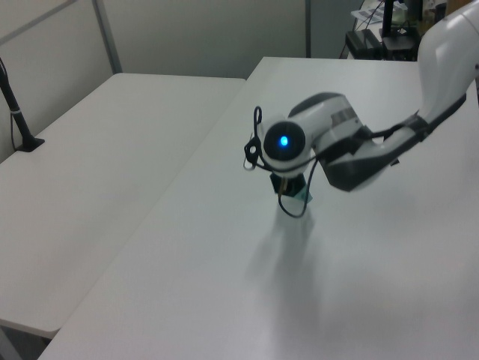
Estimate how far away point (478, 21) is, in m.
0.70
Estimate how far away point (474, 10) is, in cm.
70.9
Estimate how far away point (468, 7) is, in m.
0.72
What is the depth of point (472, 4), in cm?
72.0
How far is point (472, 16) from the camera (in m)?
0.71
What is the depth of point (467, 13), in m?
0.71
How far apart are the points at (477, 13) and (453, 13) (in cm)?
5.0
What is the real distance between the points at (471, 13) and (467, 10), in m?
0.01
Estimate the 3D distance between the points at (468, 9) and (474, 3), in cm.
1.6
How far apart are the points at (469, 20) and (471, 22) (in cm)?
0.4
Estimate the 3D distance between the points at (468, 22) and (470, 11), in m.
0.02
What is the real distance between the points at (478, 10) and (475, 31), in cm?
3.2
